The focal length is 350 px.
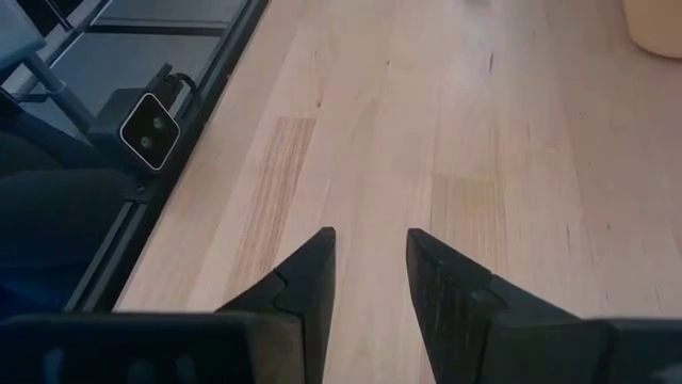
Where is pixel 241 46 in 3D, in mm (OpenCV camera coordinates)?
(-98, -144, 344)

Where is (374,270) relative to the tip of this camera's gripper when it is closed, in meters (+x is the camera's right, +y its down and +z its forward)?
(0.010, 0.028, 0.097)

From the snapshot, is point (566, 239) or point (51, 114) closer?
point (566, 239)

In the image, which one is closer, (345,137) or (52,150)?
(345,137)

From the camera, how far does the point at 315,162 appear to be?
25.4cm

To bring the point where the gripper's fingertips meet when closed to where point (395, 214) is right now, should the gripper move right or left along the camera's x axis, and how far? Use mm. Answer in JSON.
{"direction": "right", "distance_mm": 25}

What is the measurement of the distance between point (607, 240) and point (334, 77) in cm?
23.0

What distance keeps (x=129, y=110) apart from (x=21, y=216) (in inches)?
14.39

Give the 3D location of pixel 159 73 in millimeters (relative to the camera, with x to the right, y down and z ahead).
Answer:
(-136, -89, 259)

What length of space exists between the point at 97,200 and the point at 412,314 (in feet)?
1.485

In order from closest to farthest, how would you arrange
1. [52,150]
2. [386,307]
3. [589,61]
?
[386,307]
[589,61]
[52,150]

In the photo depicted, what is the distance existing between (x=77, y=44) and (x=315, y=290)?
2328 mm

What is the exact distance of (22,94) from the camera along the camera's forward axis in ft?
4.969

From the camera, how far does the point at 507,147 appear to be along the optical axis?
0.245 metres

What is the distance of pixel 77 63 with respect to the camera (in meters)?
1.692

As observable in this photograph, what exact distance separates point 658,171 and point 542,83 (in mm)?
99

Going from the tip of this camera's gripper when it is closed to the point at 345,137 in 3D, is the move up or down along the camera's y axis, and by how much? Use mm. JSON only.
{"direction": "up", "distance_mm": 60}

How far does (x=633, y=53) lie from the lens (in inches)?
11.06

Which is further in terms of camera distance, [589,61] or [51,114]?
[51,114]

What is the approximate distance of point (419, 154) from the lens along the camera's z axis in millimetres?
249

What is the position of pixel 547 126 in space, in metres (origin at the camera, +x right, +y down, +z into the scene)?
(0.151, -0.048, 0.251)

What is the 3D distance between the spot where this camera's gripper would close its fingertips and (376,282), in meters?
0.100

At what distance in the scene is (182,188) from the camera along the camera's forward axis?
25.3cm

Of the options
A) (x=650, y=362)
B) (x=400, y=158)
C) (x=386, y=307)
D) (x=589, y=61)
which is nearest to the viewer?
(x=650, y=362)

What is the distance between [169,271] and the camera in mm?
218

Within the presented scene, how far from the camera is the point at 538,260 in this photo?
201 millimetres

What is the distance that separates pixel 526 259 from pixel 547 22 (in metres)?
0.235
